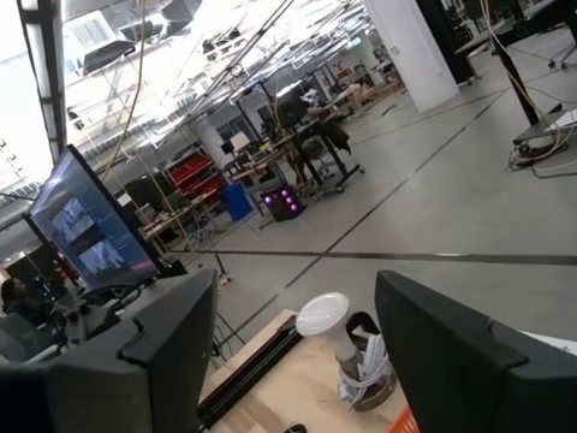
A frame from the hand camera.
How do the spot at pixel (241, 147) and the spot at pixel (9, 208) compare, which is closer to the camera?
The spot at pixel (9, 208).
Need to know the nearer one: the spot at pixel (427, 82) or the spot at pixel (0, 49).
The spot at pixel (0, 49).
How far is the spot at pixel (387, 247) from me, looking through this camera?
3.14 metres.
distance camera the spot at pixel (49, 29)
1.95 metres.
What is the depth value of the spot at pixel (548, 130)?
3.03 metres.
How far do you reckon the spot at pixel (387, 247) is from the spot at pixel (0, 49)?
3.59 metres.
